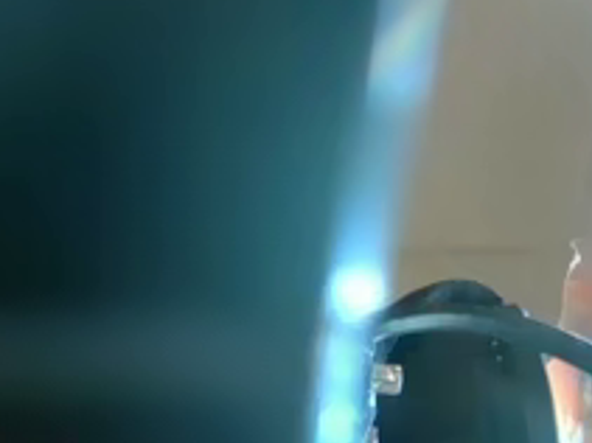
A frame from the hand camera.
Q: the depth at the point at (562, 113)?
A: 1044 mm
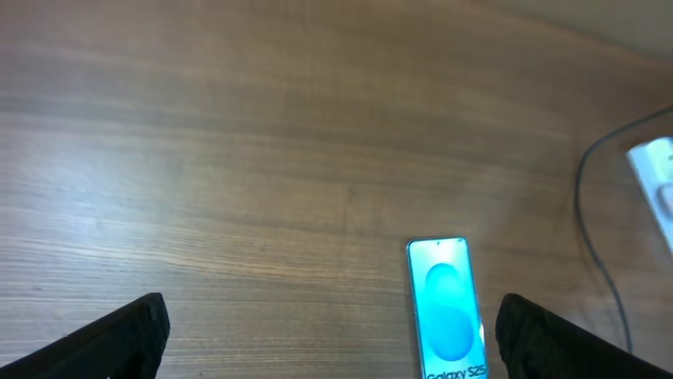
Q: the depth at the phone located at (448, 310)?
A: 342 mm
